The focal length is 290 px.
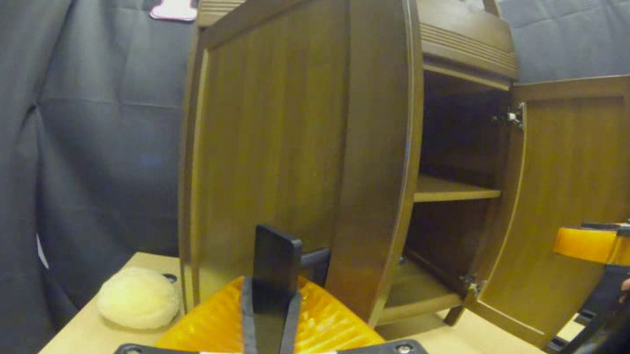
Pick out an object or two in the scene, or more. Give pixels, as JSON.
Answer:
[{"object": "desk", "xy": [91, 351]}]

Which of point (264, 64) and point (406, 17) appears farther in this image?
point (264, 64)

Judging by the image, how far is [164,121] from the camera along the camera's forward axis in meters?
0.791

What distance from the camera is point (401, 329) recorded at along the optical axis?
56.2cm

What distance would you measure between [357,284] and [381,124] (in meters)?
0.098

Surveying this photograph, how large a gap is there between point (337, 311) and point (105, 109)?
939 mm

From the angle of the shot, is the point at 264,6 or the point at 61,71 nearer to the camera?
the point at 264,6

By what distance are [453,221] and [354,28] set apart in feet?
2.016

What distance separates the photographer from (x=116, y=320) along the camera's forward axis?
1.272 feet

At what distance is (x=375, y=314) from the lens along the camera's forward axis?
0.467 feet

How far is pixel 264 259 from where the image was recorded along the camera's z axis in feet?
0.404

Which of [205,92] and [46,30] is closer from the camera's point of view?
[205,92]

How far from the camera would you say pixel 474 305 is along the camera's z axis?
48.4cm

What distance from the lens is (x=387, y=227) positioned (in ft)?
0.452

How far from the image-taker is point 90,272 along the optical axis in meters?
0.703

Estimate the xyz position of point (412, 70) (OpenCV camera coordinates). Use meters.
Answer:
(0.050, -0.057, 0.123)

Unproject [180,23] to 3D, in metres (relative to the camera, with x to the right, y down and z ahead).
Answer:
(-0.463, -0.620, 0.780)

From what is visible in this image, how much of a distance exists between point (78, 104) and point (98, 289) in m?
0.749
